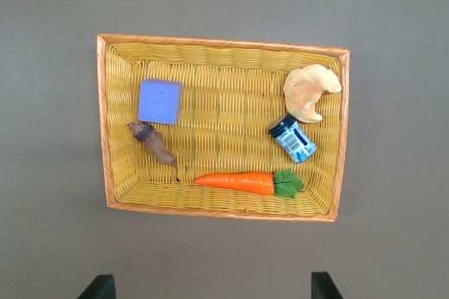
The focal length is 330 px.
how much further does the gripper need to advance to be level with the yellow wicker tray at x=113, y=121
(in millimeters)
The yellow wicker tray at x=113, y=121: 388 mm.
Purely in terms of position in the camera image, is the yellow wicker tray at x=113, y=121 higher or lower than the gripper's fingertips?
In the camera image, the yellow wicker tray at x=113, y=121 appears higher than the gripper's fingertips.
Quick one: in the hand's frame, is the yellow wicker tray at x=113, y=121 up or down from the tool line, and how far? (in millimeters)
It's 73 mm up in the gripper's frame.
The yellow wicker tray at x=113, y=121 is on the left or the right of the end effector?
Easy: left.
